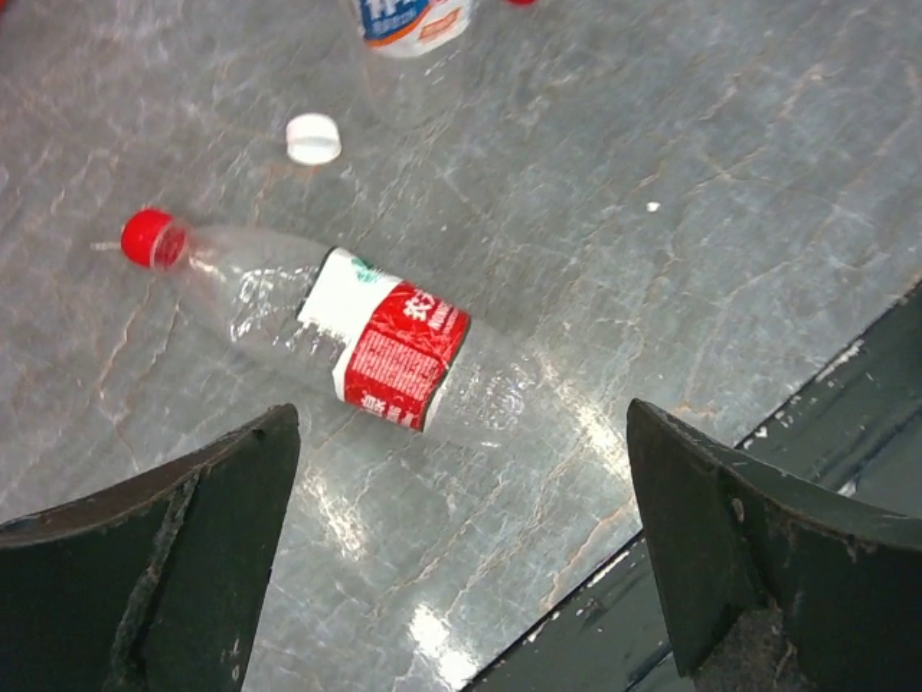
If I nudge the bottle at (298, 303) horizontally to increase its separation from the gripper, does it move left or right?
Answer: left
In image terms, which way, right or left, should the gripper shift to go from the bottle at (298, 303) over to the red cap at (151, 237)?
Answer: left
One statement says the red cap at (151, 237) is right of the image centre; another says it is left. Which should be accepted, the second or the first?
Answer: the second
